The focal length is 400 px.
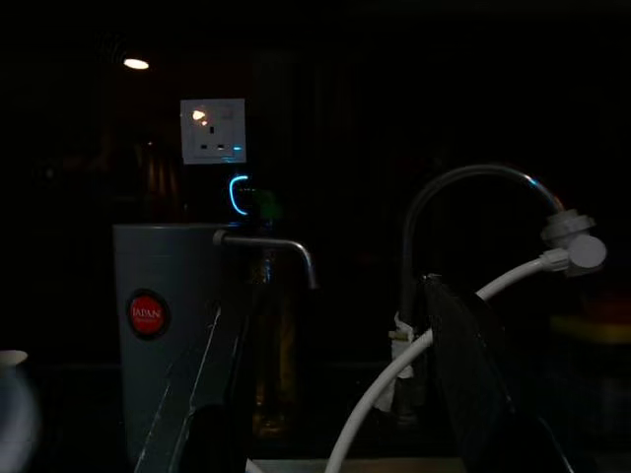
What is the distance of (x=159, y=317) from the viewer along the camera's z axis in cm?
36.4

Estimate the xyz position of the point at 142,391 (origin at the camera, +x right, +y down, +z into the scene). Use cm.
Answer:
(-16.9, 15.9, 37.7)

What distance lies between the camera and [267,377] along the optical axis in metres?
0.439

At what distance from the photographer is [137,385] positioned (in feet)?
1.240

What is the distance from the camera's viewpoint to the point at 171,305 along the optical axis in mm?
364

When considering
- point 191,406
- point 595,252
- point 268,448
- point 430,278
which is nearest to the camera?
point 191,406

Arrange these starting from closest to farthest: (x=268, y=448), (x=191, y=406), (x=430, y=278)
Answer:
(x=191, y=406) < (x=430, y=278) < (x=268, y=448)

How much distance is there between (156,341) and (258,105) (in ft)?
1.001

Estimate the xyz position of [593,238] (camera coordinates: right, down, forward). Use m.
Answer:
(0.238, 0.012, 0.344)

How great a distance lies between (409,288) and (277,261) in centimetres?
15.5

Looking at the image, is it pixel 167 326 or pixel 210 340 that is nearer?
pixel 210 340

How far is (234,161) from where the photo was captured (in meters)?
0.508

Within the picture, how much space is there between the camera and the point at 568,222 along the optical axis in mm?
367

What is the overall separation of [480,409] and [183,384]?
5.3cm

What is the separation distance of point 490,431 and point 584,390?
19.76 inches

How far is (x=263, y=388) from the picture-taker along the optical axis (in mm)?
441

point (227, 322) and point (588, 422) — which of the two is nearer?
point (227, 322)

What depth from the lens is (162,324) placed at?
1.195 feet

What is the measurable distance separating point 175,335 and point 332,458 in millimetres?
175

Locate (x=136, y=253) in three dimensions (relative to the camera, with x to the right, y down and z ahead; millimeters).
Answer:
(-170, 26, 368)

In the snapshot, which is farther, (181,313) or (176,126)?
(176,126)

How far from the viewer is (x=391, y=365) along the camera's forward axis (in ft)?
1.148

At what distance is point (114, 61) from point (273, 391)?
0.452 metres
